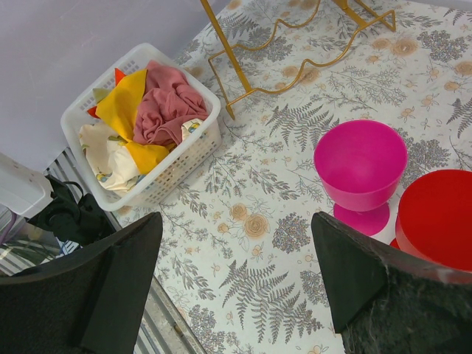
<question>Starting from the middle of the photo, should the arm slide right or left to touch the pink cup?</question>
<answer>right</answer>
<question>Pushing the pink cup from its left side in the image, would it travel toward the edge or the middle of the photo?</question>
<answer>the edge</answer>
